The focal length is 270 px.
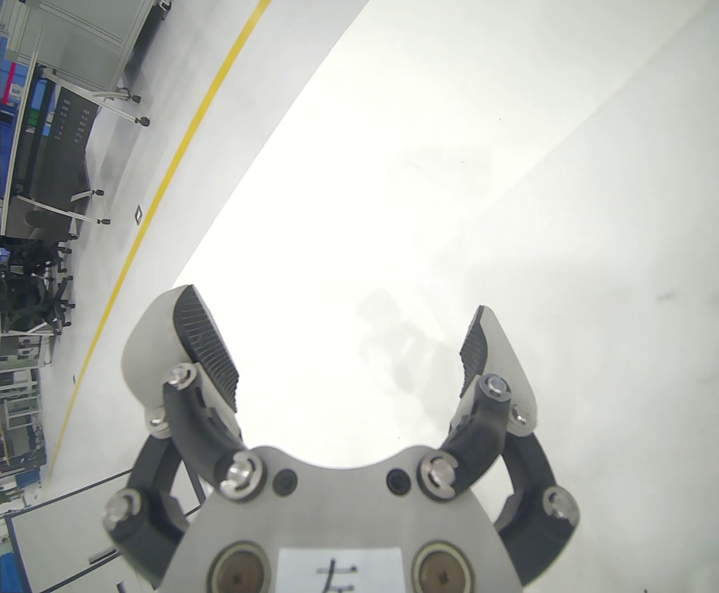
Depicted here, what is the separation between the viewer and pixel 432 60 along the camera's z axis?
0.598 feet

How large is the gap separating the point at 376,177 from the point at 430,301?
4.13 inches

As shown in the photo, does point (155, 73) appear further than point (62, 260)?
No

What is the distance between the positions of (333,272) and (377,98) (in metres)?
0.141

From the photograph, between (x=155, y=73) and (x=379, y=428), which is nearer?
(x=379, y=428)

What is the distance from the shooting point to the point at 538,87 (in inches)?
5.95

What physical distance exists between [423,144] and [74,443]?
5479 millimetres

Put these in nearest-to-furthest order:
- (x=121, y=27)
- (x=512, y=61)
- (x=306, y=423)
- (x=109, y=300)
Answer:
(x=512, y=61) → (x=306, y=423) → (x=121, y=27) → (x=109, y=300)

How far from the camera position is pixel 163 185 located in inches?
70.20

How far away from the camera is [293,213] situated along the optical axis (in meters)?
0.253

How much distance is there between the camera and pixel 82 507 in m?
1.171

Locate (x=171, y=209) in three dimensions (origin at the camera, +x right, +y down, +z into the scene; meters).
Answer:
(-1.176, -0.574, 1.730)

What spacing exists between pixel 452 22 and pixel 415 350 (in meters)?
0.233

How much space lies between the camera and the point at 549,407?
15.7cm

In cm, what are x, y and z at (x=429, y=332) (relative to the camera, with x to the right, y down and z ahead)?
(5.7, 2.6, 19.4)

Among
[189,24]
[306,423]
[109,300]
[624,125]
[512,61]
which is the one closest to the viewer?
[624,125]

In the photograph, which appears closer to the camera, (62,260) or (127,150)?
(127,150)

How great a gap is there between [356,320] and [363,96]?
181mm

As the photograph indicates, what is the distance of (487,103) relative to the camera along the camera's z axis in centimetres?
16.6

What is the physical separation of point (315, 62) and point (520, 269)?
1362mm

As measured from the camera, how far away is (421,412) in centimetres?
20.0

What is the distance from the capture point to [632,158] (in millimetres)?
131

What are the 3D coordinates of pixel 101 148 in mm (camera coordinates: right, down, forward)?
(-2384, -1424, 2405)
